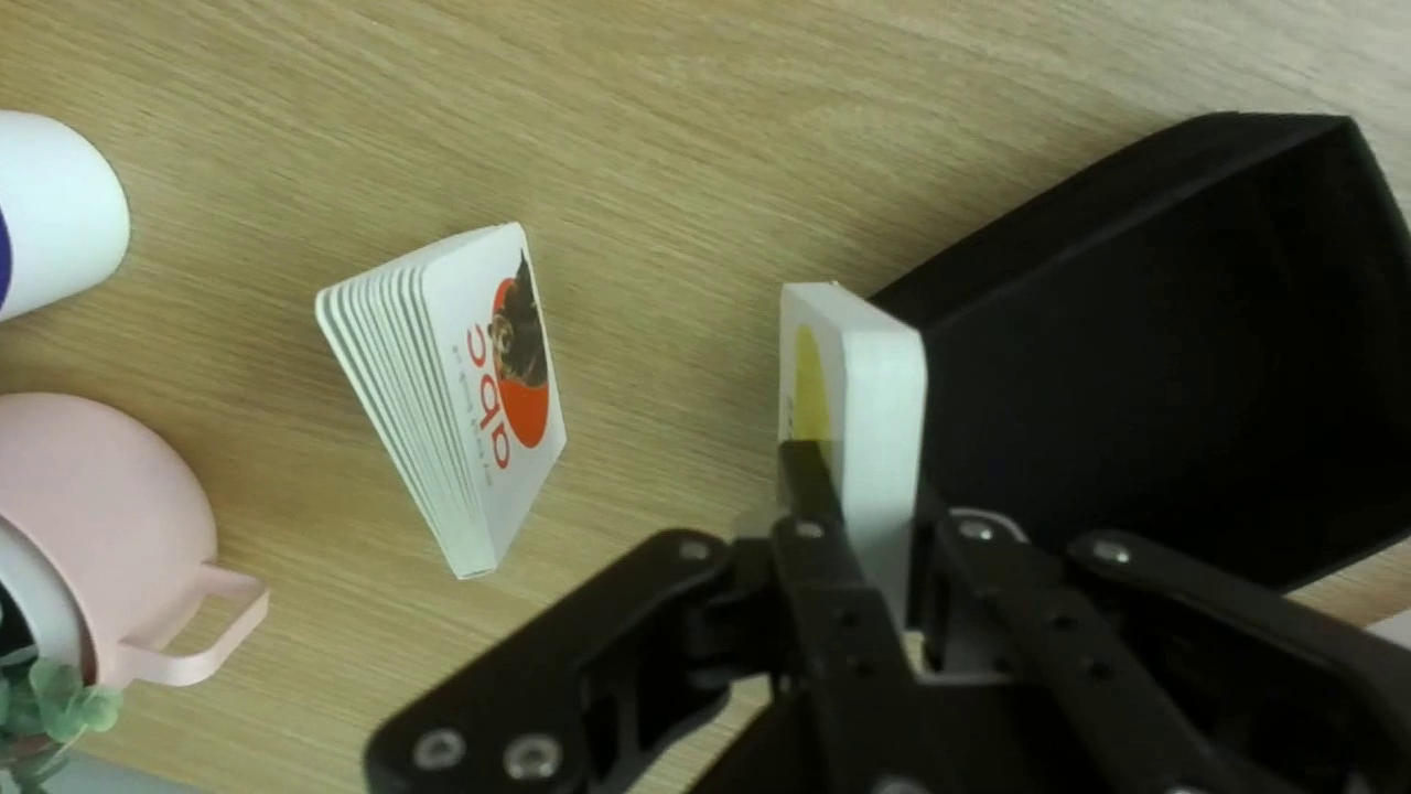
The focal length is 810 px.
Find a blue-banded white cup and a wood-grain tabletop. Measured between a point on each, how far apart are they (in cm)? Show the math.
Blue-banded white cup: at (61, 210), depth ≈ 27.5 cm
Wood-grain tabletop: at (639, 165), depth ≈ 29.1 cm
Gap in the image plane ≈ 19.6 cm
Depth gap = 29.1 − 27.5 = 1.6 cm
Total distance = √(gap in the image plane² + depth gap²) = √(19.6² + 1.6²) = 19.7 cm
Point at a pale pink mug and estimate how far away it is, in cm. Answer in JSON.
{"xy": [122, 486], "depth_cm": 29.7}
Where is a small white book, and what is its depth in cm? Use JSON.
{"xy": [496, 387], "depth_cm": 25.1}
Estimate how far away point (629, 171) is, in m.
0.292
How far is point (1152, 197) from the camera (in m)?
0.224
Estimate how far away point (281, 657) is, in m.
0.378
